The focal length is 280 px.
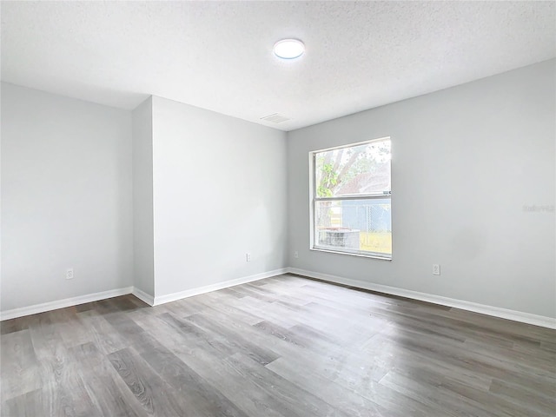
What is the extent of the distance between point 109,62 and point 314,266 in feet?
12.3

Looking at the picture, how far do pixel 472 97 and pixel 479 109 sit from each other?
162mm

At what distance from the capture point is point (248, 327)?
271 cm

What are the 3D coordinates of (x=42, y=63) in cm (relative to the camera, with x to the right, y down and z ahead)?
(-218, -133, 258)

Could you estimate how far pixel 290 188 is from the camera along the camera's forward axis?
16.4 feet

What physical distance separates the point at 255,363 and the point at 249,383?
235 millimetres

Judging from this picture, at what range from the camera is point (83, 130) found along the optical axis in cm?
350

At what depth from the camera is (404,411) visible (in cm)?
157

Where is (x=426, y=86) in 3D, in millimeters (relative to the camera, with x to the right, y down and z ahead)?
(1666, -1373, 3145)

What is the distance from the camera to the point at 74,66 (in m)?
2.63

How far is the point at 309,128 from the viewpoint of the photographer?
466cm

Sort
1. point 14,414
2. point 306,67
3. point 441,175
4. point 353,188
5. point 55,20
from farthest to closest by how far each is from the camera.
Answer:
point 353,188
point 441,175
point 306,67
point 55,20
point 14,414

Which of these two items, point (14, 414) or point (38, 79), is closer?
point (14, 414)

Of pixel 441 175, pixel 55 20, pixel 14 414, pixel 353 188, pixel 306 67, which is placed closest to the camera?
pixel 14 414

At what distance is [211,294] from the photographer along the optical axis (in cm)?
369

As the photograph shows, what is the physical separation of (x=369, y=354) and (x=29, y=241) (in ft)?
12.1

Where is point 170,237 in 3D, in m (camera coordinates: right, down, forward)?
(-1.33, 0.36, 3.47)

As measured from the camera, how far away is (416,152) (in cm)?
346

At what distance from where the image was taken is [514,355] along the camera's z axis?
2127mm

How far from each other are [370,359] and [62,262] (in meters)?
3.51

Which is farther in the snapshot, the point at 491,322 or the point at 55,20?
the point at 491,322

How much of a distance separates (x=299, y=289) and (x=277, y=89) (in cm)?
260

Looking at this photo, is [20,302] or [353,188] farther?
[353,188]
